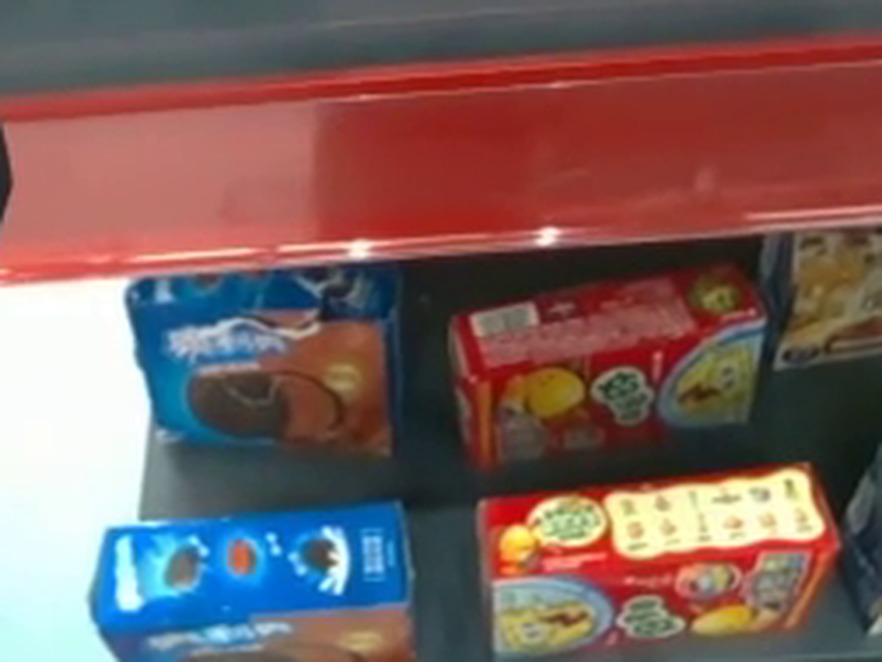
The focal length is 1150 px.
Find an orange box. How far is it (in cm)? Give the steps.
Position in the image: (684, 555)
Edge pixels: (488, 581), (836, 543)
Size in the image = √((836 - 488)² + (581 - 543)²) = 350 px
Actual size ≈ 14.2 cm
Distance = focal length × actual size / size in the image = 1150 × 14.2 / 350 = 46.7 cm
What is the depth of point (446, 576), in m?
0.54
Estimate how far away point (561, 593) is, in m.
0.48
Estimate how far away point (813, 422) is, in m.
0.58
